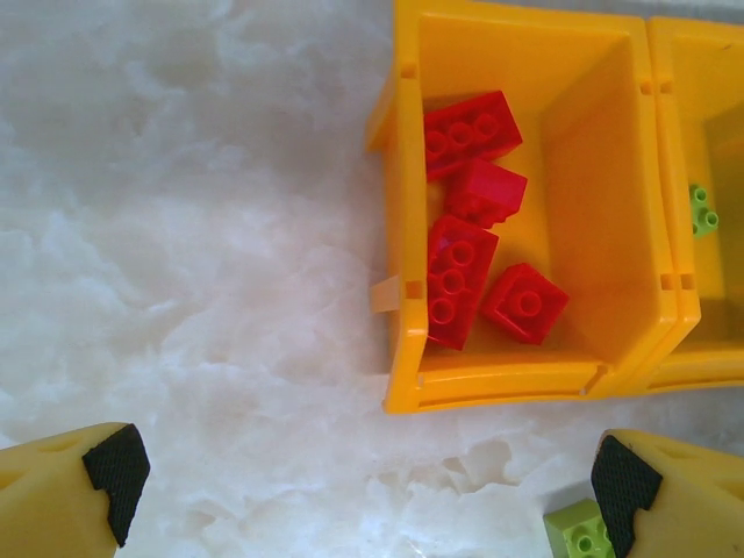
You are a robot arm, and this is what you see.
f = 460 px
Operator: Across the image, toward the small red lego at pixel [486, 192], which way does the lime green lego at pixel [703, 215] need to go? Left or right?
Robot: left
Operator: After the gripper moves 30 centimetres in its pointing direction, are the fingertips short of the point level with the small red lego at pixel [486, 192]? Write 1 for yes and 0 for no.
Robot: 0
